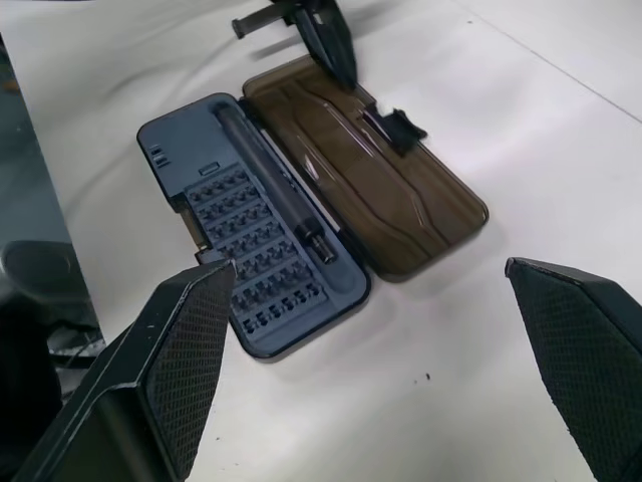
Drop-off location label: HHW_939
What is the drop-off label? The drop-off label is HHW_939.
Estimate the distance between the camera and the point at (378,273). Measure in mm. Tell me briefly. About 243 mm from the camera.
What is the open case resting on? The open case is resting on a white tabletop.
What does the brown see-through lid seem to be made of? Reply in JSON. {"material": "plastic"}
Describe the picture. An open screwdriver bit set with a dark driver and rows of bits lies on a white table, with dark textured gripper fingers at the lower edges and a dark clamp-like object at the top.
